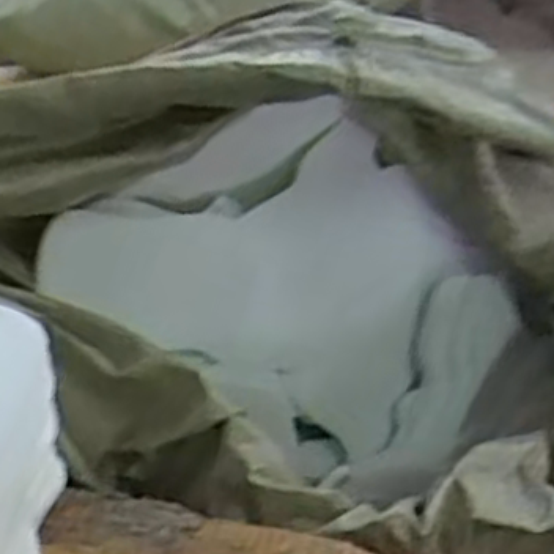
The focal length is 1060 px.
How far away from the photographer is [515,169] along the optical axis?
85.7 cm

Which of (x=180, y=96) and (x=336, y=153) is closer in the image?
(x=180, y=96)

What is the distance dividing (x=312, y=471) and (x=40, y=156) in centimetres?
39.6

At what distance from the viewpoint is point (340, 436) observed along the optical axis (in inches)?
37.03

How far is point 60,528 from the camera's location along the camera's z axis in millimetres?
604

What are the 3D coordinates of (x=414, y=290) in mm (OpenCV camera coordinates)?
(120, 13, 948)

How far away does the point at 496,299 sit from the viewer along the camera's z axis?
0.925 m

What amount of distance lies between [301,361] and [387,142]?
199mm

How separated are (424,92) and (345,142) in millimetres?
189

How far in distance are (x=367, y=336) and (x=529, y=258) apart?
15.0 centimetres

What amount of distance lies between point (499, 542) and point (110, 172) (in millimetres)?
371

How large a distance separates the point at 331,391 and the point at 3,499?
0.410 meters

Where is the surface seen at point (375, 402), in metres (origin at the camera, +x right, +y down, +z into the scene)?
(0.086, 0.111, 0.936)

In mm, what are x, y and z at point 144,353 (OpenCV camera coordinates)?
(-85, 49, 673)

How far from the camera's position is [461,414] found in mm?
928

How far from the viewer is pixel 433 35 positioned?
811mm

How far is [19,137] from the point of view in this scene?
69.9 centimetres

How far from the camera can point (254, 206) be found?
3.097 ft

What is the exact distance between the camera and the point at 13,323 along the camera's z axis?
59.1 centimetres

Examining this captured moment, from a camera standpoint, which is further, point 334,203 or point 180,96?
point 334,203
